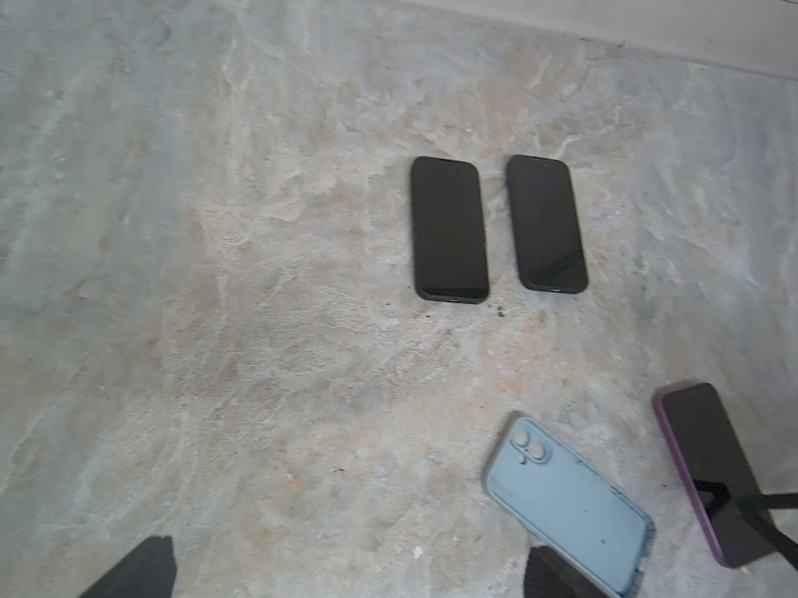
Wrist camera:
**Is the horizontal gap from the pale blue-grey phone case at column 541, row 482 to the right edge bigger than half the image width?
Options: no | yes**
no

**To set a cup down right next to the purple-edged phone, which side of the image should it go on, right or left?
Options: left | right**
right

**Would moving the gripper right in the camera's view bring it closer to the purple-edged phone?
Options: yes | no**
yes

